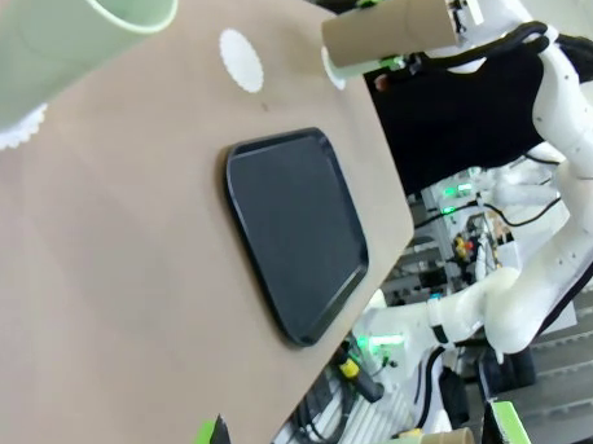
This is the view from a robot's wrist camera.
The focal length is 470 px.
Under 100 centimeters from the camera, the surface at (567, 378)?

No

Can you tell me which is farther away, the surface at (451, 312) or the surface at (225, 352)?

The surface at (451, 312)

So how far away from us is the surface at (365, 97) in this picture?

About 111.9 centimeters

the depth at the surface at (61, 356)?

About 29.7 centimeters

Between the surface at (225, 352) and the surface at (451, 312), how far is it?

About 68.3 centimeters

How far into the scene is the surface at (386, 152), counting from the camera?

About 114.3 centimeters

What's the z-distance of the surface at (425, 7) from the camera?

About 49.8 centimeters

